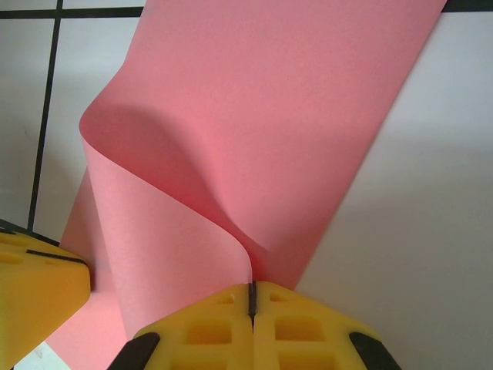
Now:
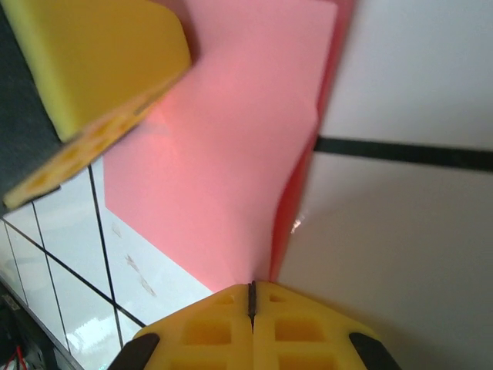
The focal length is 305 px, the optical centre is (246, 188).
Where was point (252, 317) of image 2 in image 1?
on the gripper
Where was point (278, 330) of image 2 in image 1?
on the gripper
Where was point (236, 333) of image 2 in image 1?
on the gripper
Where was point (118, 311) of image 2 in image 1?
out of view
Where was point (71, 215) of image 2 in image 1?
out of view
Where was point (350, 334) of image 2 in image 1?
on the gripper
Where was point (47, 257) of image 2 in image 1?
out of view
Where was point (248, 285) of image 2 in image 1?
on the gripper
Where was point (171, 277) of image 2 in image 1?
out of view
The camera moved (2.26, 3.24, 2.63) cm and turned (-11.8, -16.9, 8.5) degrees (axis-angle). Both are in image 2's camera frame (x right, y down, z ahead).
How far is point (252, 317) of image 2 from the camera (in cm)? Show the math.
Match in image 1: it moves with the camera, so can't triangulate
Depth by eye: about 6.9 cm
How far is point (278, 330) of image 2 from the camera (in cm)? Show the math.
Match in image 1: it moves with the camera, so can't triangulate
Depth by eye: about 7.0 cm
